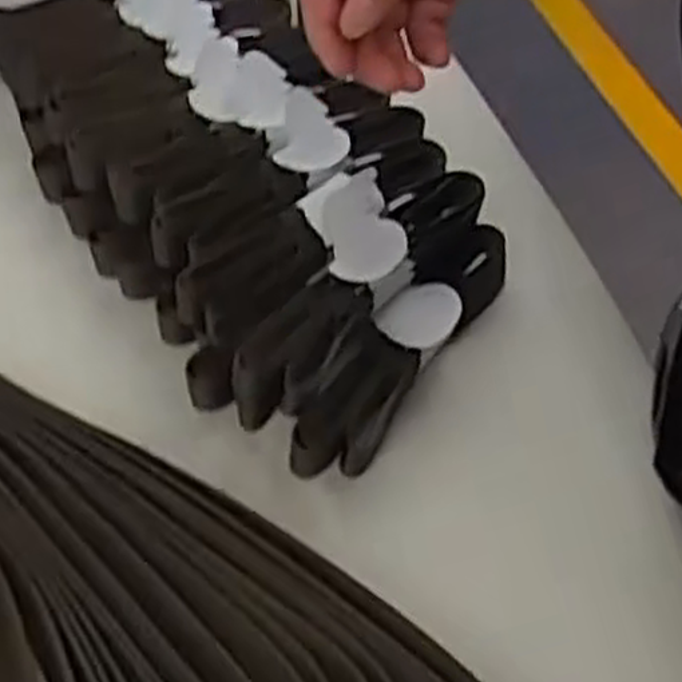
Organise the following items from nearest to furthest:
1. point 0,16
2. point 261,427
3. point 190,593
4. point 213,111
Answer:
point 190,593, point 261,427, point 213,111, point 0,16

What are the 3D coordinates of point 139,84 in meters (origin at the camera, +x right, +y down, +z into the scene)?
(-0.137, -0.174, 0.711)

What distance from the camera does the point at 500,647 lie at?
55.5 cm

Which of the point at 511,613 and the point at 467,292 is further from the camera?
the point at 467,292

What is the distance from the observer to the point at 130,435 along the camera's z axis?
1.983ft

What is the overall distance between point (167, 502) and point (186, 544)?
2.6 cm

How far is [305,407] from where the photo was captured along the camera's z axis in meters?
0.591

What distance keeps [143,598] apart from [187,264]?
0.606 ft

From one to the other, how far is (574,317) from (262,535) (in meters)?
0.284

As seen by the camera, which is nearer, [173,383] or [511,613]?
[511,613]

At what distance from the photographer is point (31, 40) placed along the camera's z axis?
74.1 centimetres

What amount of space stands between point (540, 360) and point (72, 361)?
30.0 centimetres

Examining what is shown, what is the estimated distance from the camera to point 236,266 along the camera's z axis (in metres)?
0.606

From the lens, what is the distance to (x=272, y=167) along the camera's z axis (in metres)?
0.648

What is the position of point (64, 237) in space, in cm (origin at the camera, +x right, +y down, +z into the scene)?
(-19.6, -7.4, 75.1)

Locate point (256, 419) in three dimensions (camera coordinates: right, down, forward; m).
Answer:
(-0.049, 0.045, 0.609)

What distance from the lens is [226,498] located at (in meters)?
0.579

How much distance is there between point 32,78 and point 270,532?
1.229 feet

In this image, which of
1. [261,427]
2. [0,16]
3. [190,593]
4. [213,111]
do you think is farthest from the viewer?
[0,16]

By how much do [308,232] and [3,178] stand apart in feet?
0.915

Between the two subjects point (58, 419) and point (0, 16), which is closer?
point (58, 419)

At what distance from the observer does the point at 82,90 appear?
69.7 centimetres

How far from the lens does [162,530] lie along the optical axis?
0.571 metres
